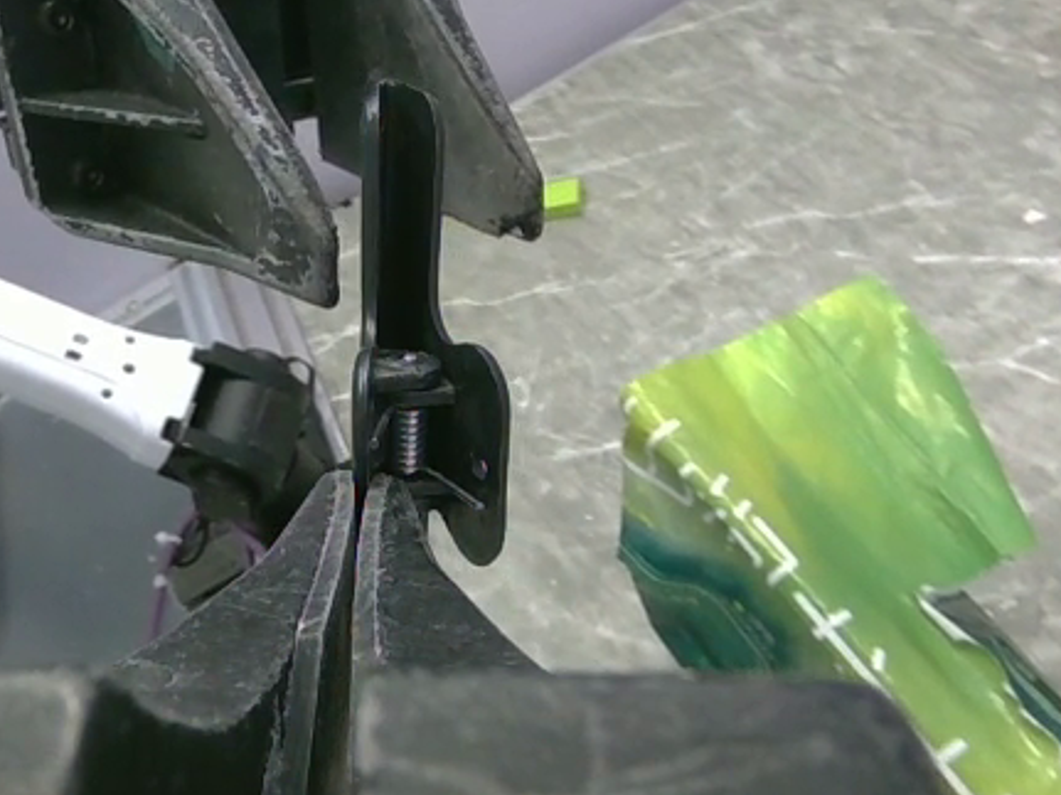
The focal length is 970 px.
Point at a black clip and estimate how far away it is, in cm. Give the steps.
Position in the image: (432, 397)
Opposite edges: (430, 97), (430, 508)
Size in pixels = 508 − 97 = 411 px
Actual size ≈ 6.2 cm
Distance = focal length × actual size / size in pixels = 970 × 6.2 / 411 = 14.6 cm
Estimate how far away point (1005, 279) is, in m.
0.55
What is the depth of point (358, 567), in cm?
10.5
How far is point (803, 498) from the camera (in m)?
0.35
